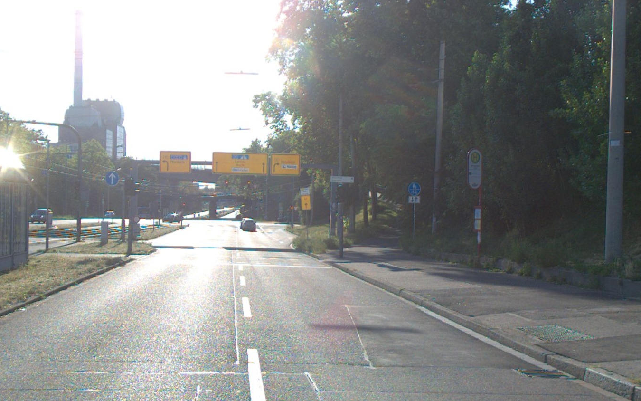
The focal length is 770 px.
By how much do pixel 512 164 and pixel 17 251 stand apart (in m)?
15.2

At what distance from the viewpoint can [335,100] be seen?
65.0 meters

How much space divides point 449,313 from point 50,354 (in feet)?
23.5

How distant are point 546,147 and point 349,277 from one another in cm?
789

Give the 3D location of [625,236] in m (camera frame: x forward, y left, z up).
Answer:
(19.78, -7.76, -0.88)

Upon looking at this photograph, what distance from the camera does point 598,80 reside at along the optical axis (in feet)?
68.8

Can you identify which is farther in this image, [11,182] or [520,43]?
[520,43]

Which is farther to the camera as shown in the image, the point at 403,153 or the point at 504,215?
the point at 403,153

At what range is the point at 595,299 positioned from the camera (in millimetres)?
13637

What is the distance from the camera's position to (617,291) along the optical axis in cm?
1488

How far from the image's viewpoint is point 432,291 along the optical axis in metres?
16.2

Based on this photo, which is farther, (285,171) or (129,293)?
(285,171)

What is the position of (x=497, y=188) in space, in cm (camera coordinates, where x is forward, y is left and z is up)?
(2566, -586, 36)

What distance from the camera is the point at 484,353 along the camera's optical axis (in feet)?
30.9

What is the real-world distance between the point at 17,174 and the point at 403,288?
10.9 meters

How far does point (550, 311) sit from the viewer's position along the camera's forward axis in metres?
12.2

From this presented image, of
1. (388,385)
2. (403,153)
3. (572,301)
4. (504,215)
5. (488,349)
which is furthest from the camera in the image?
(403,153)

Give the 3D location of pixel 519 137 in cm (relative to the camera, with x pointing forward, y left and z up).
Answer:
(2515, -644, 195)

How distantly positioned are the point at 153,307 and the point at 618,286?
347 inches

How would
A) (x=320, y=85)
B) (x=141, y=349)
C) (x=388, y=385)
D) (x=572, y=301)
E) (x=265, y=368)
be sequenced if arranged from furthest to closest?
1. (x=320, y=85)
2. (x=572, y=301)
3. (x=141, y=349)
4. (x=265, y=368)
5. (x=388, y=385)

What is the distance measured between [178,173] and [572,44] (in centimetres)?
4192

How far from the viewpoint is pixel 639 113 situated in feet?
62.8

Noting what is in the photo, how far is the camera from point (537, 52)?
25.1m
